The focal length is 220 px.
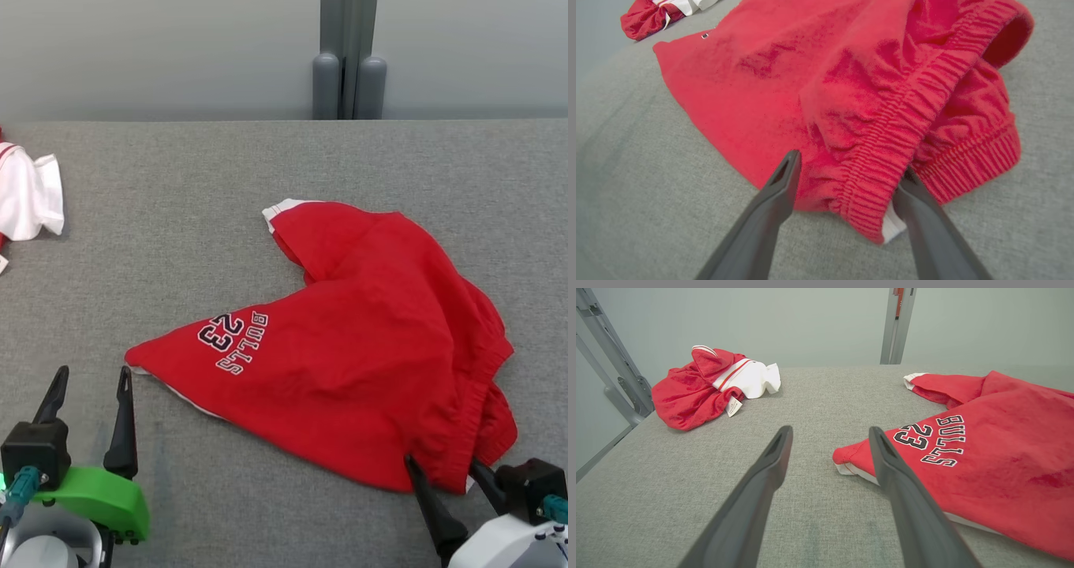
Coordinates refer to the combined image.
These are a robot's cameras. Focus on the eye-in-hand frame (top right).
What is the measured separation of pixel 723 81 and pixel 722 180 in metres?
0.08

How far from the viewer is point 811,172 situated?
0.11 metres

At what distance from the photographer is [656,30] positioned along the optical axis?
384 millimetres

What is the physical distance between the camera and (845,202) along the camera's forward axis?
0.09 m

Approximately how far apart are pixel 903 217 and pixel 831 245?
0.04 m

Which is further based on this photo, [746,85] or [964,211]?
[746,85]

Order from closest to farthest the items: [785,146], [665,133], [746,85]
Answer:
1. [785,146]
2. [746,85]
3. [665,133]

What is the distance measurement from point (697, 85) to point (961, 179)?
0.20 meters

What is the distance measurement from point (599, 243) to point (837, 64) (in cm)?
20.3

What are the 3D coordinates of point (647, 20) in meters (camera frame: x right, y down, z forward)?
(-0.312, -0.212, 0.381)

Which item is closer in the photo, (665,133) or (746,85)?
(746,85)

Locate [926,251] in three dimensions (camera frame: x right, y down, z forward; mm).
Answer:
(30, 34, 64)

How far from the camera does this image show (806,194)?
0.11 m

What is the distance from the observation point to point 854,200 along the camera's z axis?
8.9 centimetres

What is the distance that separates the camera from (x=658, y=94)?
229mm

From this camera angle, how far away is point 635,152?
19.1 cm

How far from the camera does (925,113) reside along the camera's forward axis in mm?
83

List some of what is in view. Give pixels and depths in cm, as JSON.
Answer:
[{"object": "waistband", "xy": [906, 126], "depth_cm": 8.5}]
